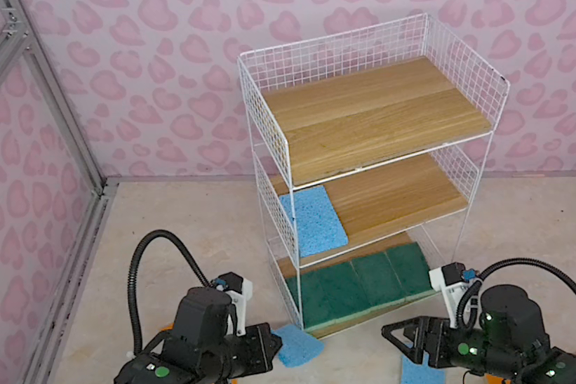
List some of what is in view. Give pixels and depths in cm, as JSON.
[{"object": "blue sponge", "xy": [318, 225], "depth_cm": 80.4}, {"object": "white wire wooden shelf rack", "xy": [361, 140], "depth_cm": 70.0}]
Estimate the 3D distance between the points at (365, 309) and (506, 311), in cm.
38.0
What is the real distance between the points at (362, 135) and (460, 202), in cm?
23.4
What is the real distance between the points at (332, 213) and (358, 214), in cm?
4.4
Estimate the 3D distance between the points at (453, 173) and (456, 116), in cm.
14.0
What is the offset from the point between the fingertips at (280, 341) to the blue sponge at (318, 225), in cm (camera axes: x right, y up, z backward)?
6.1, 18.1, 1.8
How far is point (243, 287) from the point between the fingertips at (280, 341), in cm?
11.7
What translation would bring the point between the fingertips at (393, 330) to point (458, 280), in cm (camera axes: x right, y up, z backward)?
8.2, 8.4, 6.5
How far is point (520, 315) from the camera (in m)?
0.62
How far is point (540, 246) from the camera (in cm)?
111.0
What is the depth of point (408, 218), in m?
0.83
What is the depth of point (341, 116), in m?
0.73
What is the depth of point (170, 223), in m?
1.16
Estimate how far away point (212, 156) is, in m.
1.22
